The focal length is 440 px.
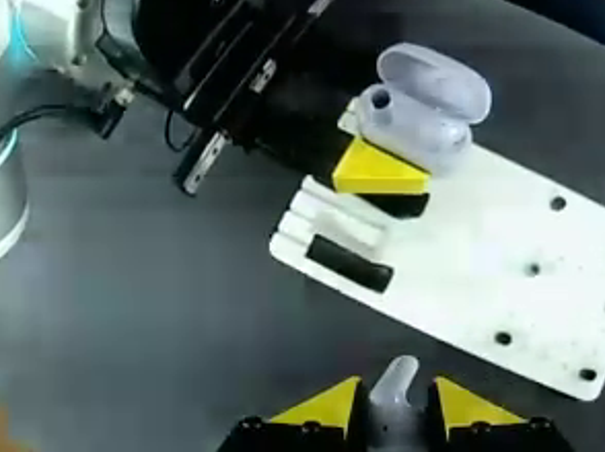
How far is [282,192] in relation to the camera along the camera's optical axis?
37.4 centimetres

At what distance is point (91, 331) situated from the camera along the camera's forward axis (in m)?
0.387

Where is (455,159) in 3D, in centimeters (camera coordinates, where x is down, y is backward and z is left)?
(-2.7, -16.6, -6.1)

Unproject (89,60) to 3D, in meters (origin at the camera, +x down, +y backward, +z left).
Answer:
(-0.093, -0.220, 0.129)

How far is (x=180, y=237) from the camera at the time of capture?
385mm

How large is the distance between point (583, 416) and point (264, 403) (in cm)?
26.3

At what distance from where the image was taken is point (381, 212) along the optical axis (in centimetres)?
34.4

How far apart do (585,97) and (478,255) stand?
0.195 meters

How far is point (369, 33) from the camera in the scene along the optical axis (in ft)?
1.304

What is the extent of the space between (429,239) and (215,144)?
0.643 feet

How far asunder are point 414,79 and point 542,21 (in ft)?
1.041

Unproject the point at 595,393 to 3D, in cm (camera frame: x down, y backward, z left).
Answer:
(13.9, -27.2, -22.7)

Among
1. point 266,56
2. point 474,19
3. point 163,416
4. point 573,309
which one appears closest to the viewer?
point 266,56

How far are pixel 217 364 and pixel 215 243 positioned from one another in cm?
10.3

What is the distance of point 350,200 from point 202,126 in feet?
0.588

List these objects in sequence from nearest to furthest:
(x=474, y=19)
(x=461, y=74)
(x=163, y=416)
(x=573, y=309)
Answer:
(x=461, y=74), (x=573, y=309), (x=163, y=416), (x=474, y=19)

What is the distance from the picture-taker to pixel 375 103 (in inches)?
6.90

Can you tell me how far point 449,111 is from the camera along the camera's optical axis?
164mm

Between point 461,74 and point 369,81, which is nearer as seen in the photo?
point 461,74

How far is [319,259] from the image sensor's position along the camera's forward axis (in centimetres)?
32.4

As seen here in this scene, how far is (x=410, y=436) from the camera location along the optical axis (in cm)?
9.0

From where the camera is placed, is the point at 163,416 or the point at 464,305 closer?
the point at 464,305

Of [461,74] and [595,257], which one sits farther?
[595,257]
